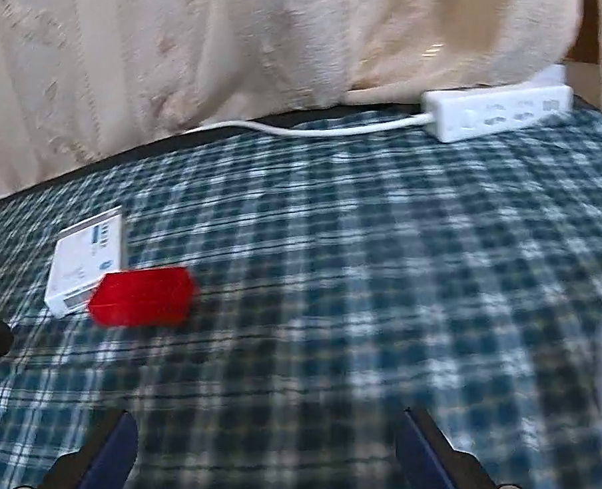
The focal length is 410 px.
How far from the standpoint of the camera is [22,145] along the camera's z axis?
47.4 centimetres

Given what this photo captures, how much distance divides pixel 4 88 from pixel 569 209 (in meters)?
0.624

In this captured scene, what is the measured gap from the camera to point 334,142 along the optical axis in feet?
1.307

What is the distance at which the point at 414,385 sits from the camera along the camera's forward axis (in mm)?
176

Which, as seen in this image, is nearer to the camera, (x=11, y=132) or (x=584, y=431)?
(x=584, y=431)

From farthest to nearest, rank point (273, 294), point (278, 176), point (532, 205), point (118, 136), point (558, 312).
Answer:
point (118, 136), point (278, 176), point (532, 205), point (273, 294), point (558, 312)

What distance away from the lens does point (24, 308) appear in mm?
278

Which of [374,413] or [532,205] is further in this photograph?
[532,205]

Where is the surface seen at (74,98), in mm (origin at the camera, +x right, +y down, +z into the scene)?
(-282, -198, 447)

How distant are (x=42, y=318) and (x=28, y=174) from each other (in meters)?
0.366

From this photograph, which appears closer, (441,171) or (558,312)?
(558,312)

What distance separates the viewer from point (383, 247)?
0.850 feet

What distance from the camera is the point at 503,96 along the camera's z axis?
0.353 meters

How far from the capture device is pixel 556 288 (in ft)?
0.669

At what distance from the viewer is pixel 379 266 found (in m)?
0.245

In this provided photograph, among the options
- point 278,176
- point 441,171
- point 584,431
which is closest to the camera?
point 584,431

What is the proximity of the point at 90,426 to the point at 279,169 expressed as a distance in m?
0.265

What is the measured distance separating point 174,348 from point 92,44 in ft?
1.300

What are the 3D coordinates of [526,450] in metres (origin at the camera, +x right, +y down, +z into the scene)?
(0.098, 0.082, 0.139)

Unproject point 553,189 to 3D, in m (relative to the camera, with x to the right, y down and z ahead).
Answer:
(0.201, -0.050, 0.282)

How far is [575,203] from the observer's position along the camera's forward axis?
0.264 m

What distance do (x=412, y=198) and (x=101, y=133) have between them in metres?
0.409

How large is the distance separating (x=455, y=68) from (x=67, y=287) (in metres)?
0.377
